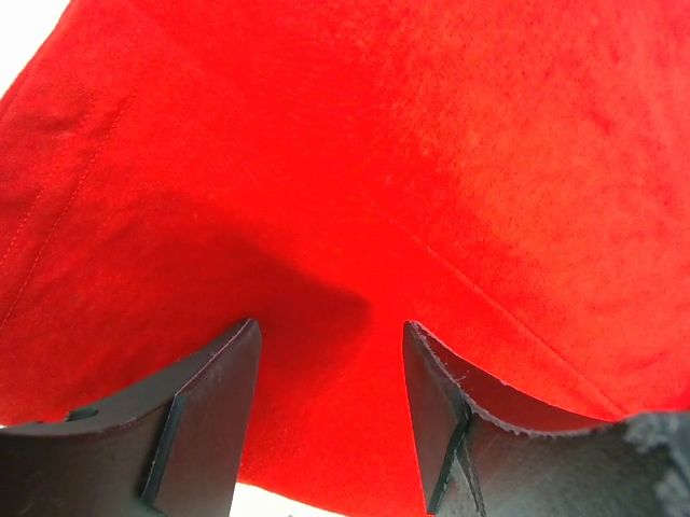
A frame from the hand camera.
Tell me the sideways distance I'd have to cover to line up with the red cloth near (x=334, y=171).
0.2 cm right
How far does the camera sit from the red cloth?
1. 29.1 cm 2. 14.9 cm
2. 14.9 cm
